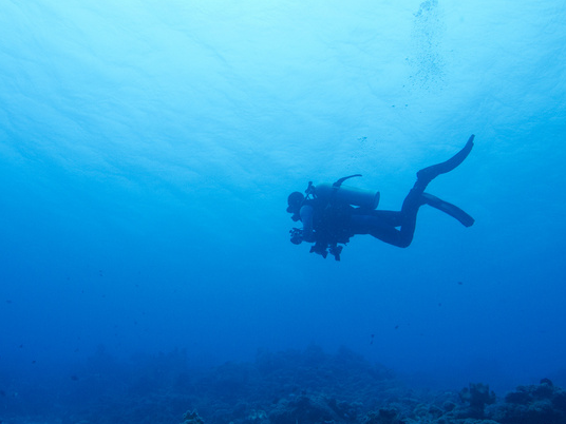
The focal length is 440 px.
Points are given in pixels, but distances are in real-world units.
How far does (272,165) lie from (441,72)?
14667 mm

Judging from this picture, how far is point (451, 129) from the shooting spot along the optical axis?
105 ft

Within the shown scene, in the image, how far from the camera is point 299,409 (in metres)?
12.8

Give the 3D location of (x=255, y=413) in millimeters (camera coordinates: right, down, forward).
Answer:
(-1084, 6768, 14708)

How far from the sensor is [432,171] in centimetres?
1161

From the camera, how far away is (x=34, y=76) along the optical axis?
2709cm

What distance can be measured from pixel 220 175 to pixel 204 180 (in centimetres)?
205

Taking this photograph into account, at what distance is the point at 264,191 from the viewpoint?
42.7 metres

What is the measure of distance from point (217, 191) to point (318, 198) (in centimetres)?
3196

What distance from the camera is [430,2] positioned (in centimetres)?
2212

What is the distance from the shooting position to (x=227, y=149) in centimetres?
3456

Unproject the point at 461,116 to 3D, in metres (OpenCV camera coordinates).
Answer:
(11.13, -6.18, 30.60)

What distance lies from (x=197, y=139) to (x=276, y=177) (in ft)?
28.1

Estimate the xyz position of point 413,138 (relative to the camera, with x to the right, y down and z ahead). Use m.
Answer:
(8.77, -5.19, 32.91)

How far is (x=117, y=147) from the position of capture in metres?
35.3

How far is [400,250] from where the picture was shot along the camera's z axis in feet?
245

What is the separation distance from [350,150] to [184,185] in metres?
16.5
